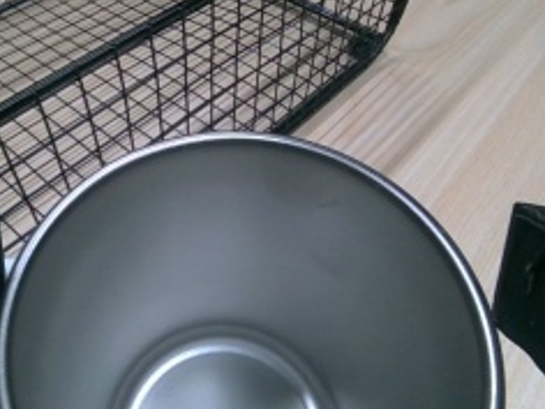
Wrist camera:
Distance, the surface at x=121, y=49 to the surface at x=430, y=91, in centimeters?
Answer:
I get 21.1 centimeters.
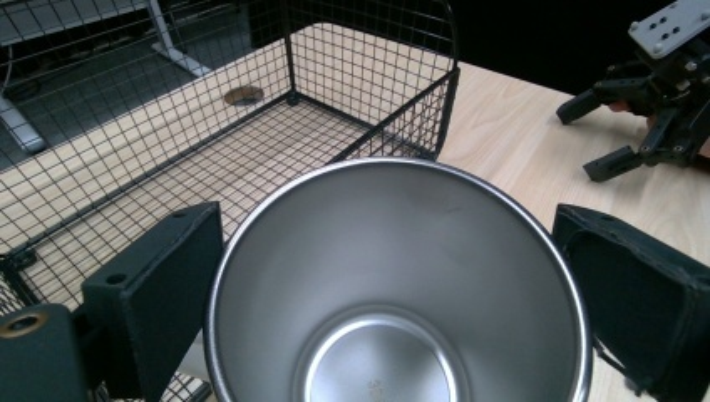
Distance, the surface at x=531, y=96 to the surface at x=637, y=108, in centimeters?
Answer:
I get 11.6 centimeters.
